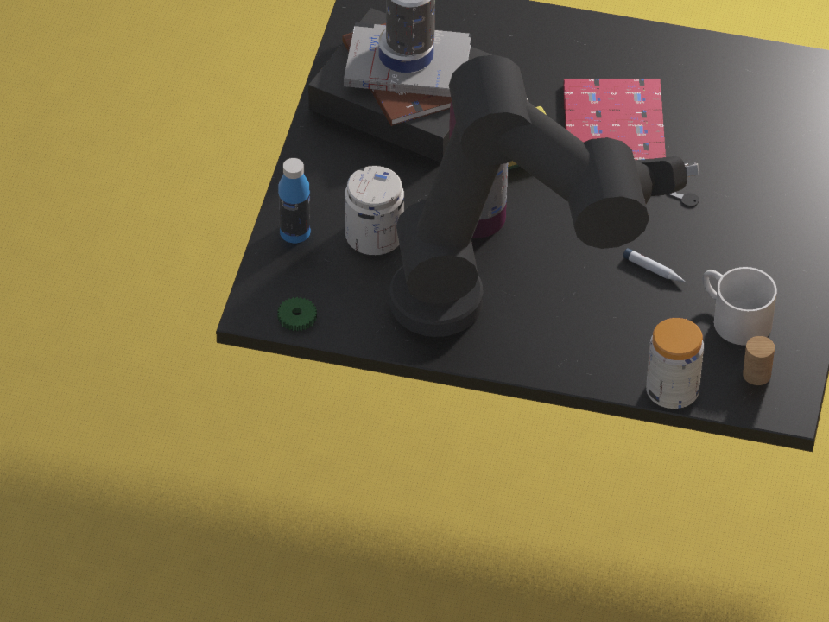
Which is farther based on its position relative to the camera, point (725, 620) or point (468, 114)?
point (725, 620)

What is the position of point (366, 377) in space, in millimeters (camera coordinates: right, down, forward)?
(-82, 115, 5977)

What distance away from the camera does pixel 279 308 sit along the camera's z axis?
511.8 centimetres

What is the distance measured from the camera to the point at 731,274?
509.1 centimetres

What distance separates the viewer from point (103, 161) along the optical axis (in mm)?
6312

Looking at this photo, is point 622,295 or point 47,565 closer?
point 622,295

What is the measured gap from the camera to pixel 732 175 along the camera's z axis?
17.446 feet

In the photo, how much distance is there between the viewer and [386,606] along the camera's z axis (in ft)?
18.55

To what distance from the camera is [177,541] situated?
18.833ft

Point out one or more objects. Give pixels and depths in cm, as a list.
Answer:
- key [686, 199]: 528.0 cm
- bottle [294, 202]: 515.2 cm

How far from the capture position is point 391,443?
5881mm

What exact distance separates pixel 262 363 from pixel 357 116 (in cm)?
77.0

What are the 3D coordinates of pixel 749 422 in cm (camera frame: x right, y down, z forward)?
(48.2, 16.1, 499.4)

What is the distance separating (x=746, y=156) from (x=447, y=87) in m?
0.47

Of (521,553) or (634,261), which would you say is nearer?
(634,261)

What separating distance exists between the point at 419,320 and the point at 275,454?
33.67 inches

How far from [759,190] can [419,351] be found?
2.011ft

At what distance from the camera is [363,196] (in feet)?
16.83
